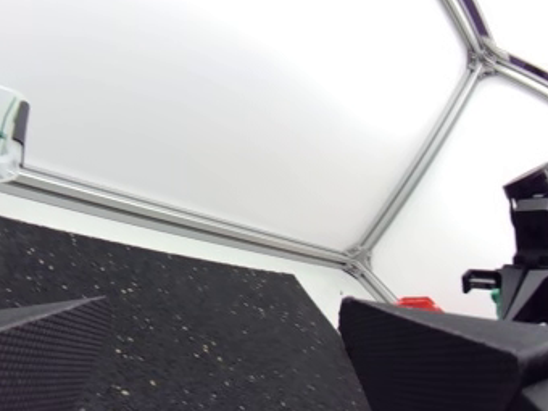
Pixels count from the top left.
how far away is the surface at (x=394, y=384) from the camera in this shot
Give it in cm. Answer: Its depth is about 7.5 centimeters.
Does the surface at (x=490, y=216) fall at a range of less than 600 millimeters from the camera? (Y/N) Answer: N
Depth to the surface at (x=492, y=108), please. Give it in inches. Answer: Estimated at 35.2 inches.
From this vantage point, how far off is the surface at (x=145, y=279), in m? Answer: The camera is 0.462 meters from the surface at (x=145, y=279).
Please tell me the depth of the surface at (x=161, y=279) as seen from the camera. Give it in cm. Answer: The depth is 48.4 centimeters.
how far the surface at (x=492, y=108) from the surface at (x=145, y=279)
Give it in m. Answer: Best guess: 0.990 meters.
